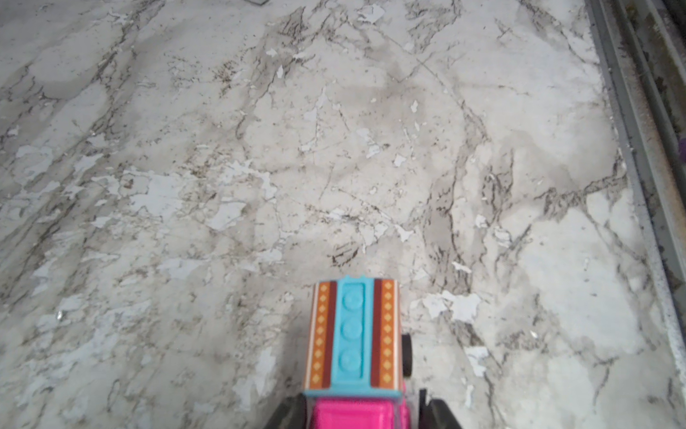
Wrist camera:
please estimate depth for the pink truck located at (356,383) Roughly 3.2 inches
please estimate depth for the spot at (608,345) Roughly 4.4 inches
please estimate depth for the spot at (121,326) Roughly 4.9 inches
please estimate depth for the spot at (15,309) Roughly 5.1 inches
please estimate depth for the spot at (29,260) Roughly 5.5 inches
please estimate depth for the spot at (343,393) Roughly 3.2 inches
